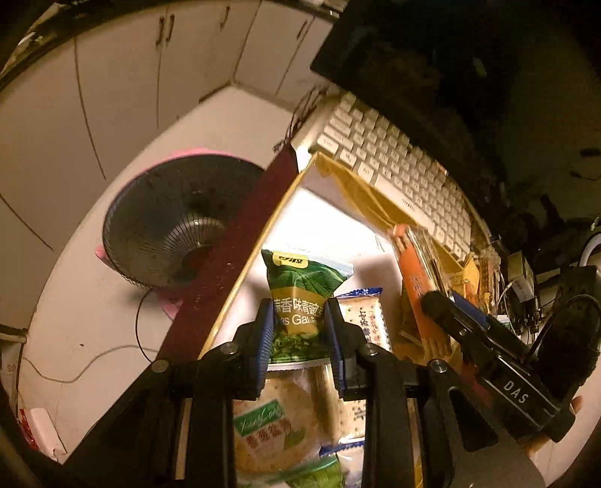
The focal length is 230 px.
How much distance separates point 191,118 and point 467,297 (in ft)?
4.585

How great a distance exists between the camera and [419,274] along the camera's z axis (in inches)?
5.68

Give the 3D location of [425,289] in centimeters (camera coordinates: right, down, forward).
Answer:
(8.7, 2.9, 13.8)

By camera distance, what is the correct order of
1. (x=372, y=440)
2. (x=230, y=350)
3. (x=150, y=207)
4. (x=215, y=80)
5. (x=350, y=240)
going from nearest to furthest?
(x=372, y=440), (x=230, y=350), (x=350, y=240), (x=150, y=207), (x=215, y=80)

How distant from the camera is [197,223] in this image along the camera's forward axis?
1.413 feet

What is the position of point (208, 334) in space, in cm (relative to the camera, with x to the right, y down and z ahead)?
(-4.4, 4.3, 10.4)

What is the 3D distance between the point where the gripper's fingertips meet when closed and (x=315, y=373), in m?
0.047

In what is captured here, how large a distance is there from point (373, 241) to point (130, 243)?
0.449 meters

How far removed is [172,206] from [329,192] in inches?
12.25

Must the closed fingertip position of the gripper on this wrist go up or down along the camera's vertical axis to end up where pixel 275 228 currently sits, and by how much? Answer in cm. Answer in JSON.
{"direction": "up", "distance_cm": 5.1}

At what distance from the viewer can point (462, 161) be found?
261mm

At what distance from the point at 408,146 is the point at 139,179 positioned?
0.415 m

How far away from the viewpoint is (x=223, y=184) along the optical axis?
388 millimetres

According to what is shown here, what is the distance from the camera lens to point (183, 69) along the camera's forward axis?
2.339ft

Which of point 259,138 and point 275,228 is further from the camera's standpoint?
point 259,138

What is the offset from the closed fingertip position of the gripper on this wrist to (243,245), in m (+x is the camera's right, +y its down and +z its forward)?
(-0.033, -0.036, 0.010)

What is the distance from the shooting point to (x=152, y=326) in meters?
0.673

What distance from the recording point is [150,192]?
333 millimetres

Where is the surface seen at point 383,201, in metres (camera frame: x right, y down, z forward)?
(0.082, -0.044, 0.207)

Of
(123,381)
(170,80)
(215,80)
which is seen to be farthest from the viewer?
(215,80)

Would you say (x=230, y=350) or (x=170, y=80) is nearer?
(x=230, y=350)

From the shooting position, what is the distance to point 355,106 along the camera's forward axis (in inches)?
9.62

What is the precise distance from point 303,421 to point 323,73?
35.8cm

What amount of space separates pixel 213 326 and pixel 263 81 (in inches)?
63.20

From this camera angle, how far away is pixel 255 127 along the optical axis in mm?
1212

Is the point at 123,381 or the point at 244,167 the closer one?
the point at 244,167

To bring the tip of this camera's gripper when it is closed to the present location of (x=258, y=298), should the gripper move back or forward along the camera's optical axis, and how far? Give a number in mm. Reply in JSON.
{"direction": "forward", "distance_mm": 27}
